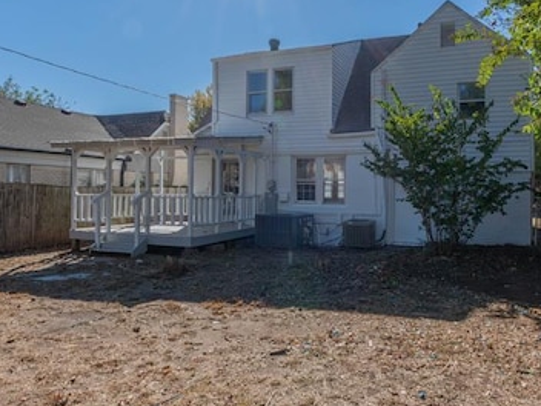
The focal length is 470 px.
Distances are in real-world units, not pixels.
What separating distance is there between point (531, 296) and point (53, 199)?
41.1 feet

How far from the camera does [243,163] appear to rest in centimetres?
1443

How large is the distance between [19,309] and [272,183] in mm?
8783

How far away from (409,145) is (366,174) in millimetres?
3641

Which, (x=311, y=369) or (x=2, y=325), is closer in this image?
(x=311, y=369)

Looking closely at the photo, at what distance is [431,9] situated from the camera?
43.7ft

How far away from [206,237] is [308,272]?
12.1ft

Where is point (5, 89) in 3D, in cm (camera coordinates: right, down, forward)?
(-2833, -1219, 5052)

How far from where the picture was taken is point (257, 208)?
47.8 feet

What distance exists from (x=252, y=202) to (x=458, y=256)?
21.2 ft

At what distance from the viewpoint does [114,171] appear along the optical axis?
66.3 feet

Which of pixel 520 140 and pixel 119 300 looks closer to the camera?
pixel 119 300

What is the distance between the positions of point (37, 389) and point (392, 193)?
1070 cm

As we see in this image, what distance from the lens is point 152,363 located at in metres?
4.80

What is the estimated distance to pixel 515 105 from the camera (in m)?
8.16

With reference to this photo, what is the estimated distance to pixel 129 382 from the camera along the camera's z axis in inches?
171

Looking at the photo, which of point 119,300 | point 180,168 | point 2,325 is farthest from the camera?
point 180,168

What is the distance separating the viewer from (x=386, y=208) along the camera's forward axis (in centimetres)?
1327

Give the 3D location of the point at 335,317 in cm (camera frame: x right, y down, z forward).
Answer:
(88, 152, 637)

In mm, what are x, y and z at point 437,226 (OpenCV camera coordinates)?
(3710, 511, 10379)

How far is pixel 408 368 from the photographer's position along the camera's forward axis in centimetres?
452

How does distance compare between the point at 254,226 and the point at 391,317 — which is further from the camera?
the point at 254,226

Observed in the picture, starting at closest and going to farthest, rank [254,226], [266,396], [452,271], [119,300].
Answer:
[266,396], [119,300], [452,271], [254,226]
